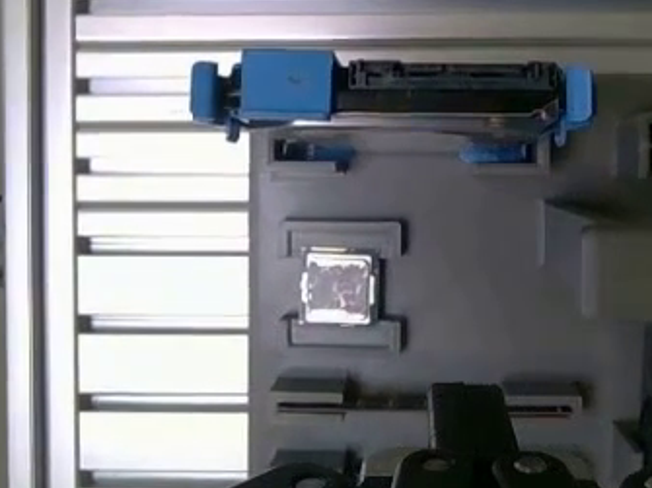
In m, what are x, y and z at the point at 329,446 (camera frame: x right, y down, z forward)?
(0.003, 0.097, 0.385)

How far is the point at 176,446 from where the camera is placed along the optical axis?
404 mm

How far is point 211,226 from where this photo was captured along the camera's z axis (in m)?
0.388

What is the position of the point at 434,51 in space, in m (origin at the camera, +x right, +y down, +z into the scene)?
(0.053, -0.094, 0.366)

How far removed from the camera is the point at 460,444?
12.9cm

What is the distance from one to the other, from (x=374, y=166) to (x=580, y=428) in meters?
0.161

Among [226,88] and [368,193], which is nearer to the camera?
[226,88]

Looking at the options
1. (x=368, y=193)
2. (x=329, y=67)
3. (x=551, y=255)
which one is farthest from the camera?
(x=368, y=193)

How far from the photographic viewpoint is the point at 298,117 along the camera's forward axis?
22.0 centimetres

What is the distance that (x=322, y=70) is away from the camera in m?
0.218

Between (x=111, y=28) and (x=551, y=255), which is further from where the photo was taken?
(x=111, y=28)

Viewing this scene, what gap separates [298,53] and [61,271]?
9.03 inches

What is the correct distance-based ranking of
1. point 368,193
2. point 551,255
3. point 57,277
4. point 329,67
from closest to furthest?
point 329,67 → point 551,255 → point 368,193 → point 57,277

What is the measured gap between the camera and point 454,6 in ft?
1.189

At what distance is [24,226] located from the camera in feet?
1.309

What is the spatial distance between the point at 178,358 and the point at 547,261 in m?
0.188

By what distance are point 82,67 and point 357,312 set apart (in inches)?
7.15

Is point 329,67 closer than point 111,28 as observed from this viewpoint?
Yes

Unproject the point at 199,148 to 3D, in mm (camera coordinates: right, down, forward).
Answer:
(-62, -47, 385)

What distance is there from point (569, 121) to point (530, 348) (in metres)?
0.185

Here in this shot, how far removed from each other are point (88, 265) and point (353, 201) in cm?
13.7

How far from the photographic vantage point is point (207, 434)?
15.78 inches

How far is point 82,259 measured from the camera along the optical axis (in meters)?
0.399
